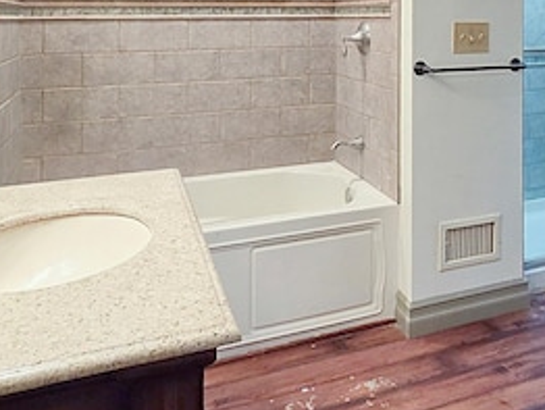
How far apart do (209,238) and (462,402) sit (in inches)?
45.3

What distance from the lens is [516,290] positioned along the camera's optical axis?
3.02 meters

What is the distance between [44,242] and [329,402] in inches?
49.0

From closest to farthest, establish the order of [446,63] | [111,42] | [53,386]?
[53,386] → [446,63] → [111,42]

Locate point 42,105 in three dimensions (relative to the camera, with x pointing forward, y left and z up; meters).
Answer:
(3.32, 1.08, 0.50)

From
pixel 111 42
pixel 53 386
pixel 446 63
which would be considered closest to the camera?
pixel 53 386

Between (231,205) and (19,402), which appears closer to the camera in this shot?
(19,402)

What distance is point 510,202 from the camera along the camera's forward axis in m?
2.94

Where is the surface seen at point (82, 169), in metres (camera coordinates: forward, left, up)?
(3.41, 0.91, 0.19)

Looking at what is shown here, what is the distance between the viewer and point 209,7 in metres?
3.40

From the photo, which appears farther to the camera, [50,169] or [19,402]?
[50,169]

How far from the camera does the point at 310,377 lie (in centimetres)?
263

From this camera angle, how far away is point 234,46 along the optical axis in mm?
3474

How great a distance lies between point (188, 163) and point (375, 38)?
1.19m

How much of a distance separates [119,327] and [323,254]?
76.5 inches

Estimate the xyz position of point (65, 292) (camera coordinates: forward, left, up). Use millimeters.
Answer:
(1147, 323, -134)

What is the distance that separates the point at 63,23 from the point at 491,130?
6.88ft

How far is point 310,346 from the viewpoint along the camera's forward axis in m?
2.88

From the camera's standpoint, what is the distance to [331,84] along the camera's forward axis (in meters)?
3.65

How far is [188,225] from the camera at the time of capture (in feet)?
4.95

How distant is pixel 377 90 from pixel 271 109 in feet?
2.38

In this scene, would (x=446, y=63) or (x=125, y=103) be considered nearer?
(x=446, y=63)

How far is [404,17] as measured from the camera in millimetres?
2693
